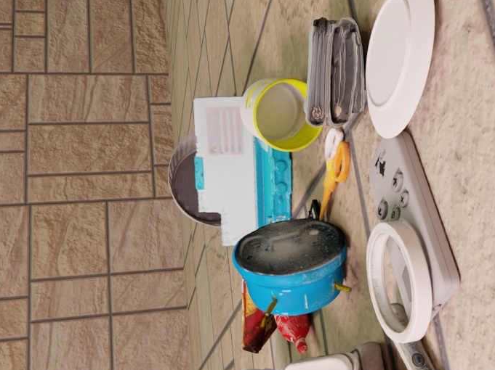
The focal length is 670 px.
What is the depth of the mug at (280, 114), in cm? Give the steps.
Edges: (245, 127), (321, 127)
Actual span across the view ≈ 8.9 cm
Apparent span = 321 − 245 = 76 px
Depth = focal length × actual span ÷ apparent span = 670 × 8.9 ÷ 76 = 78.5 cm
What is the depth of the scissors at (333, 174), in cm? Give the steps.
Edges: (332, 128), (325, 220)
Actual span across the view ≈ 10.2 cm
Apparent span = √((332 − 325)² + (220 − 128)²) = 92 px
Depth = focal length × actual span ÷ apparent span = 670 × 10.2 ÷ 92 = 74.3 cm
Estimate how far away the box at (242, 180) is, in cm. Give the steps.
Edges: (231, 96), (234, 245)
Actual span across the view ≈ 21.7 cm
Apparent span = √((234 − 231)² + (245 − 96)²) = 149 px
Depth = focal length × actual span ÷ apparent span = 670 × 21.7 ÷ 149 = 97.6 cm
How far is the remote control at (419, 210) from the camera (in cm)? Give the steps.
Edges: (383, 139), (435, 315)
Actual span across the view ≈ 14.6 cm
Apparent span = √((435 − 383)² + (315 − 139)²) = 184 px
Depth = focal length × actual span ÷ apparent span = 670 × 14.6 ÷ 184 = 53.2 cm
